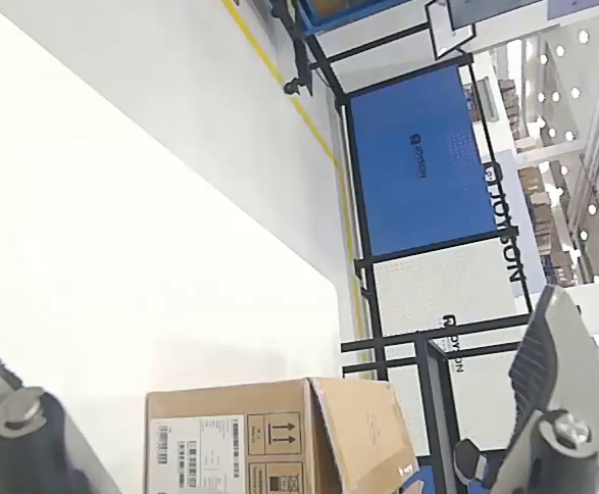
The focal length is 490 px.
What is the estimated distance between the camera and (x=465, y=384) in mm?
3104

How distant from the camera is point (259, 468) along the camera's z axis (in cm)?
38.4

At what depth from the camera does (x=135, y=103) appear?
1.651 metres

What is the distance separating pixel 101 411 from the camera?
395mm

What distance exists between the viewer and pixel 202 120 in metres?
2.041

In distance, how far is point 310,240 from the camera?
2.910m

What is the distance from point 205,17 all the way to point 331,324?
1828 mm

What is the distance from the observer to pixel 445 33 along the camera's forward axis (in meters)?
3.127

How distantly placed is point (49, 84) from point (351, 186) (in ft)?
11.780

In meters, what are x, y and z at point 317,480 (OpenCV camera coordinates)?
(0.014, 0.183, 0.374)

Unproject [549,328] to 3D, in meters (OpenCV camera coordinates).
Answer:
(0.056, 0.018, 0.107)

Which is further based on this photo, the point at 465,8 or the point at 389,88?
the point at 389,88

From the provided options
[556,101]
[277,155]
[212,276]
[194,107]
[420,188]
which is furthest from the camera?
[556,101]

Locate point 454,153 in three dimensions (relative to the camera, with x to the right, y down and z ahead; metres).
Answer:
(1.168, -0.702, 3.696)

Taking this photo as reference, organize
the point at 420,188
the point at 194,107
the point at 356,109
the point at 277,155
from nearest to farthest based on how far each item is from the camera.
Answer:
the point at 194,107
the point at 277,155
the point at 420,188
the point at 356,109

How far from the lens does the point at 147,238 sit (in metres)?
0.499

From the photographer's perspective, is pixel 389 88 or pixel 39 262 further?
pixel 389 88

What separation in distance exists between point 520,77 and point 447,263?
2.766m

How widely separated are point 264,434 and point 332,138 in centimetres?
349.4

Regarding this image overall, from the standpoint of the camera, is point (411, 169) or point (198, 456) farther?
point (411, 169)

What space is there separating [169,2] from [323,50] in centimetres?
197.5

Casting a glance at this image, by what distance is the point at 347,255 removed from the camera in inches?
138.73

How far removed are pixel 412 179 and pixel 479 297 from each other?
1045mm
